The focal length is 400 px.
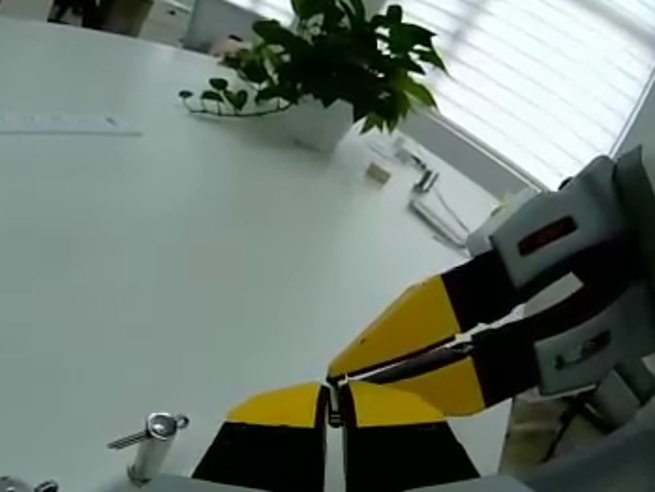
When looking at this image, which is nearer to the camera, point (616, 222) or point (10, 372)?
point (616, 222)

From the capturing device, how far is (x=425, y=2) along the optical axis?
2174 millimetres

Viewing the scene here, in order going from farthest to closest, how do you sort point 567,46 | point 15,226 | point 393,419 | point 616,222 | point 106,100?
point 567,46 → point 106,100 → point 15,226 → point 616,222 → point 393,419

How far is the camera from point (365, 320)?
402mm

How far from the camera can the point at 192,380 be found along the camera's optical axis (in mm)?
241

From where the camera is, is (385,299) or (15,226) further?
(385,299)

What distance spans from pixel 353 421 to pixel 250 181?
0.483 meters

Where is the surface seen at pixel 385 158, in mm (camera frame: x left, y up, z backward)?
(-172, 255, -1137)

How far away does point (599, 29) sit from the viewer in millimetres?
1677

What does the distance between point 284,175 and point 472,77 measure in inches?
78.18

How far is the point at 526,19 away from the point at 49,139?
248.9 centimetres

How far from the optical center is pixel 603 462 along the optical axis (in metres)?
0.216

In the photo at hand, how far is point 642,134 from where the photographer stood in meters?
1.678

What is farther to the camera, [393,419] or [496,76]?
[496,76]

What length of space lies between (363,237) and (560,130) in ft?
6.501

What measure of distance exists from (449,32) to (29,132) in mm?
2427

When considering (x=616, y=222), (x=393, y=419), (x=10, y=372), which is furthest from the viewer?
(x=10, y=372)

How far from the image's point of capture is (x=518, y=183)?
81.09 inches

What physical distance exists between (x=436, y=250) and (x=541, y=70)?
1914 mm

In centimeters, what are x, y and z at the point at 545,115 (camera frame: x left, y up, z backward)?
(-126.7, 73.0, -196.3)

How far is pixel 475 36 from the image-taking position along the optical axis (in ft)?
6.776

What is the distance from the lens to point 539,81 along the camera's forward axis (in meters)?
1.939

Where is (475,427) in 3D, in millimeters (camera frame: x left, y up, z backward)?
(-141, -177, -336)
